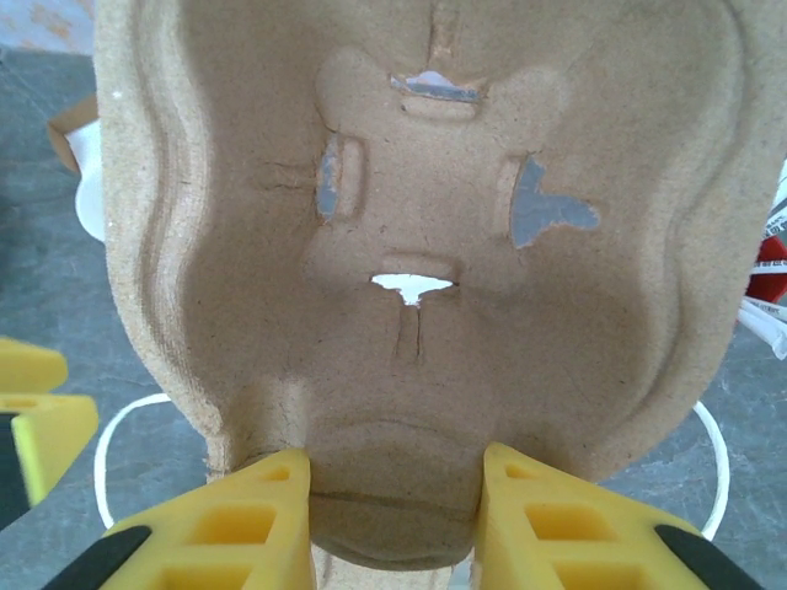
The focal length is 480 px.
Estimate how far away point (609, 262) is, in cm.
9.1
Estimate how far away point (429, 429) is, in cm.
8.7
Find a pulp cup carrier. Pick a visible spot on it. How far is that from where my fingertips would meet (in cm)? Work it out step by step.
Where the fingertips would meet: at (400, 471), depth ≈ 9.3 cm
Pulp cup carrier: at (417, 235), depth ≈ 11.9 cm
Ahead = object depth - fingertip depth = 11.9 - 9.3 = 2.6 cm
Right of the fingertips ≈ 0.4 cm
Down from the fingertips ≈ -4.9 cm
Distance = √(ahead² + right² + down²) = √(2.6² + 0.4² + (-4.9)²) = 5.6 cm
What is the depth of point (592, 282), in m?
0.096
